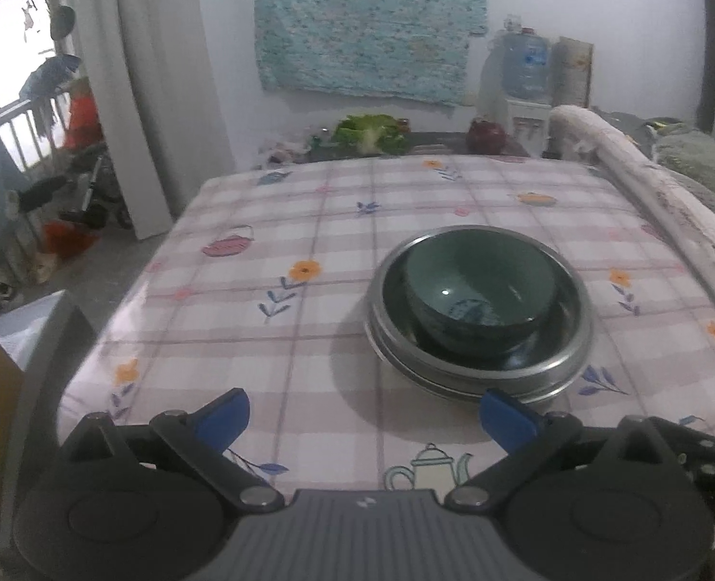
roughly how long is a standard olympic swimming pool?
50 metres
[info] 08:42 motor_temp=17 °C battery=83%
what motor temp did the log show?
the log showed a motor temp of 17 °c.
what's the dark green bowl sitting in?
a shiny metal bowl
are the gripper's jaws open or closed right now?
open
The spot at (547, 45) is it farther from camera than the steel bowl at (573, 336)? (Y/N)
Y
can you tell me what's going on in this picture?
a gripper is facing a table with a checked, flower-patterned cloth, where a dark green bowl is nested in shiny metal dishware, with some leafy greens and a water bottle in the background.
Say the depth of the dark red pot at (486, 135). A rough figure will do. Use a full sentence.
Along the camera's viewing axis, the dark red pot at (486, 135) is 28 in out.
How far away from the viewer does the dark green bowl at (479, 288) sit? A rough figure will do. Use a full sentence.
In this image, the depth of the dark green bowl at (479, 288) is roughly 12 in.
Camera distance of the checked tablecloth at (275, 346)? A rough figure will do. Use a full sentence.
The distance from the camera to the checked tablecloth at (275, 346) is 12 in.
